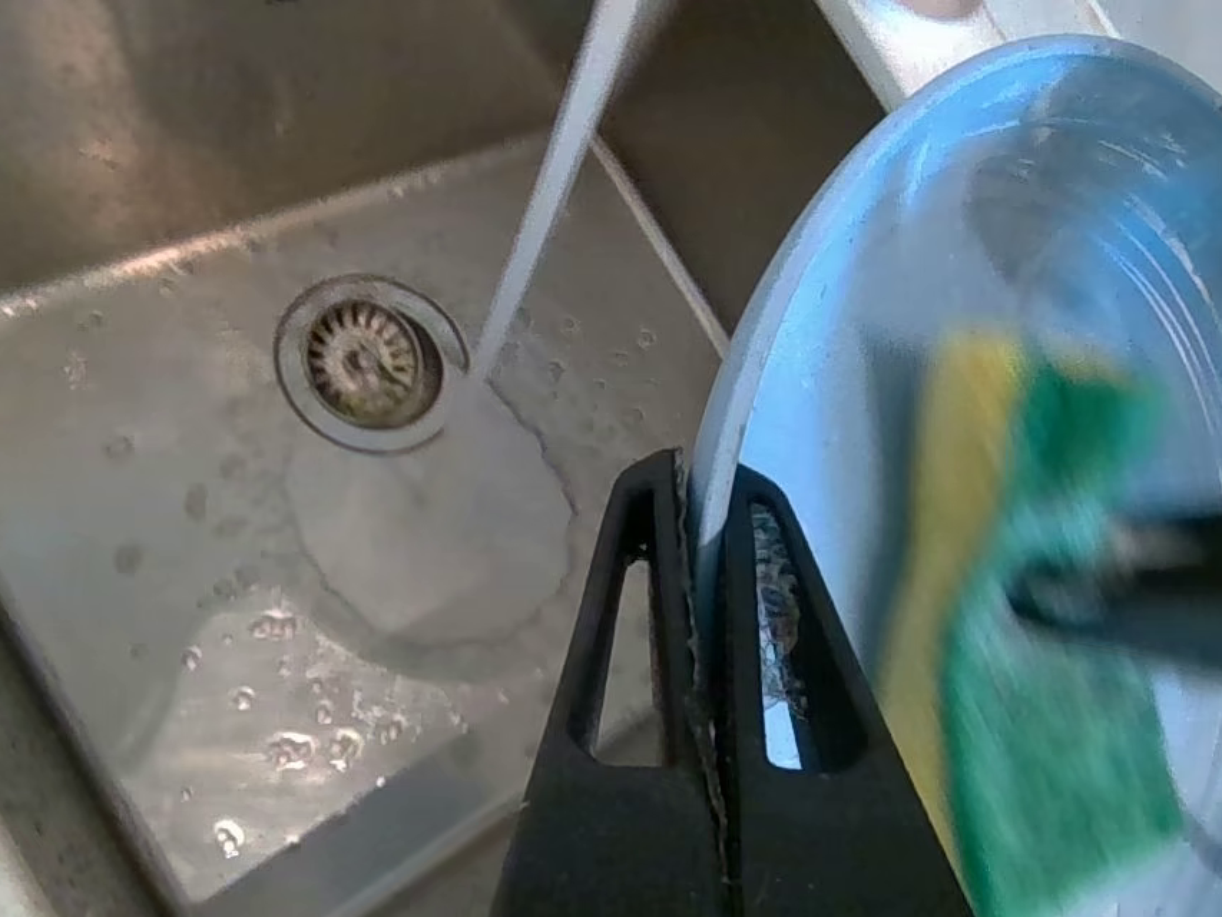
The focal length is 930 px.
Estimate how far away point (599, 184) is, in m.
0.643
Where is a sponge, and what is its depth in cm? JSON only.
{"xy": [1016, 707], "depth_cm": 18.2}
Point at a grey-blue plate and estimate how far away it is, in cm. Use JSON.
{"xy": [1060, 202], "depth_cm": 17.7}
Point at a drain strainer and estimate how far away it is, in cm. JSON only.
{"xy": [367, 338], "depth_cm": 55.0}
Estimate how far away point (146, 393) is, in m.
0.490
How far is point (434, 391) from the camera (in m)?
0.560
